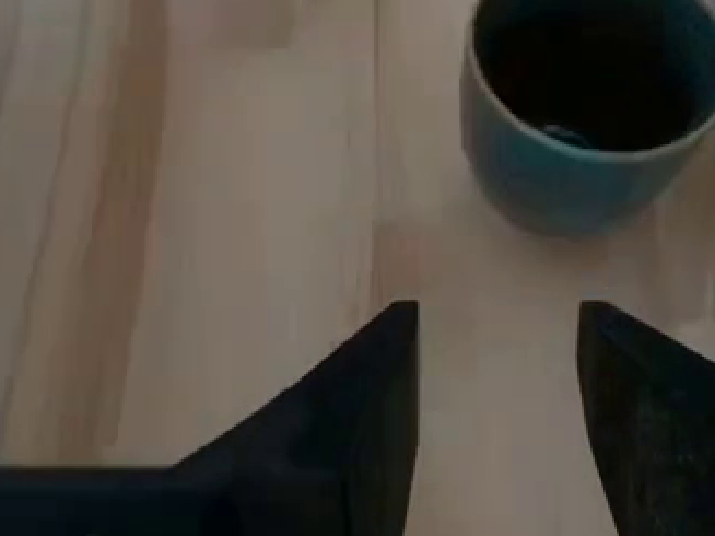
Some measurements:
Reading the camera's view from left to right, is the gripper reached before the dark mug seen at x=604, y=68?
=> yes
If this image were rotated 180 degrees, which side of the gripper would the dark mug be on, left or right?
=> left
